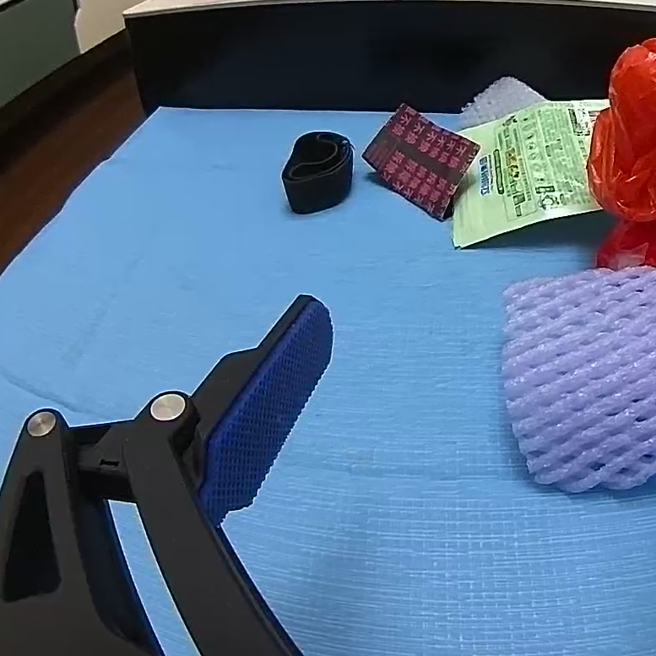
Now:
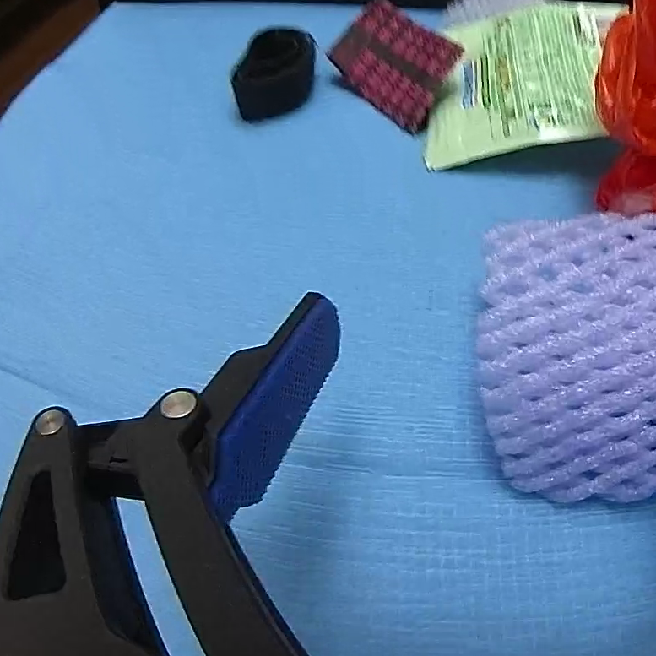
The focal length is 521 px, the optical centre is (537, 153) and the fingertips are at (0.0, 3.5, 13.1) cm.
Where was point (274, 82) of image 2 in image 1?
[318, 179]
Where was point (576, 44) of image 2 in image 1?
[573, 135]
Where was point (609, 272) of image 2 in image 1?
[600, 310]
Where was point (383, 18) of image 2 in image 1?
[409, 122]
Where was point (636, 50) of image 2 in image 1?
[614, 138]
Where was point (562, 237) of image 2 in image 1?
[564, 288]
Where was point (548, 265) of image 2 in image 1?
[553, 308]
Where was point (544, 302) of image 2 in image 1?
[551, 334]
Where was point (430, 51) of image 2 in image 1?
[450, 149]
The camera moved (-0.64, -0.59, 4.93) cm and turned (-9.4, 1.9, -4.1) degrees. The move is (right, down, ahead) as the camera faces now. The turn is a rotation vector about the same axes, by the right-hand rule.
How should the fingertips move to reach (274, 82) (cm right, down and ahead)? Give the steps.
In image 1: (318, 179)
Lens distortion: too large to triangulate
Depth by eye ~ 23.7 cm
Right of the camera ~ -13.3 cm
Down from the camera ~ -3.6 cm
Offset = (right, down, depth) - fingertips = (-13.3, -3.6, 23.7) - (0.0, 3.5, 13.1) = (-13.3, -7.1, 10.6) cm
Is that point where the fingertips would close? no
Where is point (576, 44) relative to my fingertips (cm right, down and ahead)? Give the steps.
In image 1: (573, 135)
Lens distortion: too large to triangulate
Depth by eye ~ 27.0 cm
Right of the camera = (x - centre x) * depth / focal length = (576 - 537) * 27.0 / 521 = 2.0 cm
Down from the camera = (y - centre y) * depth / focal length = (44 - 153) * 27.0 / 521 = -5.6 cm
Offset = (right, down, depth) - fingertips = (2.0, -5.6, 27.0) - (0.0, 3.5, 13.1) = (2.0, -9.1, 13.9) cm
Is that point where the fingertips would close? no
